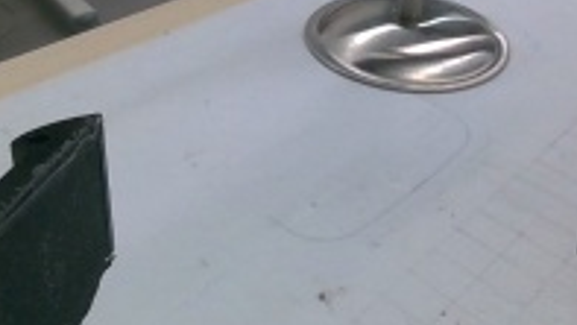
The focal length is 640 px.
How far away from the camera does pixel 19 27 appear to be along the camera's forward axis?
1779 millimetres

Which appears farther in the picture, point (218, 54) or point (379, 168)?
point (218, 54)

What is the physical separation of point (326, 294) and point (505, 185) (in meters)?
0.12

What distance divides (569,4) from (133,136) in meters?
0.38

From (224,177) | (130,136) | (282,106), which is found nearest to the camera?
(224,177)

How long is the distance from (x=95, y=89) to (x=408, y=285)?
0.788ft

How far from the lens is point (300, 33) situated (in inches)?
18.64

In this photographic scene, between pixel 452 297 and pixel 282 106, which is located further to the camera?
pixel 282 106

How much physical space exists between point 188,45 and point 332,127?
13.8 cm

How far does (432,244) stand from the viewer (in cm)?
31.2

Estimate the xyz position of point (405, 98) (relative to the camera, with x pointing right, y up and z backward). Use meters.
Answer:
(0.076, 0.042, -0.411)

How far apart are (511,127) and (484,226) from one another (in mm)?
92

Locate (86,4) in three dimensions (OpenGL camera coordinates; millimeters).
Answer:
(-565, 443, -1750)

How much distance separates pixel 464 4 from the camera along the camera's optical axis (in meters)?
0.52

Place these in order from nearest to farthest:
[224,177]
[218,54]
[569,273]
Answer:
1. [569,273]
2. [224,177]
3. [218,54]

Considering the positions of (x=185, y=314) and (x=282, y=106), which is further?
(x=282, y=106)

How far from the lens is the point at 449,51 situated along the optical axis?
0.45 meters

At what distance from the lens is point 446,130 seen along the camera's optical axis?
0.38 metres

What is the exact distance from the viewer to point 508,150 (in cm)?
37.0

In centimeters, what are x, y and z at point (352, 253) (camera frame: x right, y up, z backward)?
(3.1, -4.3, -30.7)

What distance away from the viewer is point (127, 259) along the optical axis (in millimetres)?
301

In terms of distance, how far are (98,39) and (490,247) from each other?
31.4 cm

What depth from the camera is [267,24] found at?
48.3 cm
